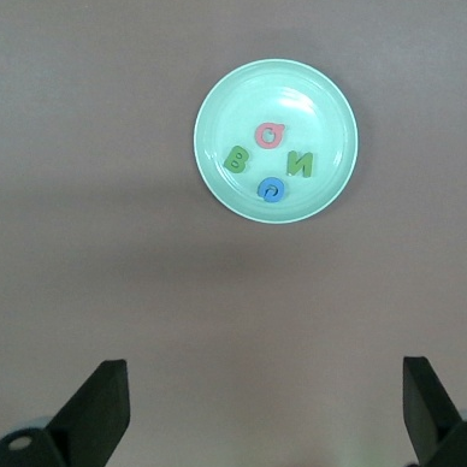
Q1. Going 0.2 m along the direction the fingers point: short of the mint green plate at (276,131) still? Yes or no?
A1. Yes

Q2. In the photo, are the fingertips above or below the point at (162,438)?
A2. Above

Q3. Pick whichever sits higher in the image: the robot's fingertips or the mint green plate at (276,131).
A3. The mint green plate at (276,131)

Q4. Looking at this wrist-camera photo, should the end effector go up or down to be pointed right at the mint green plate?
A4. Up

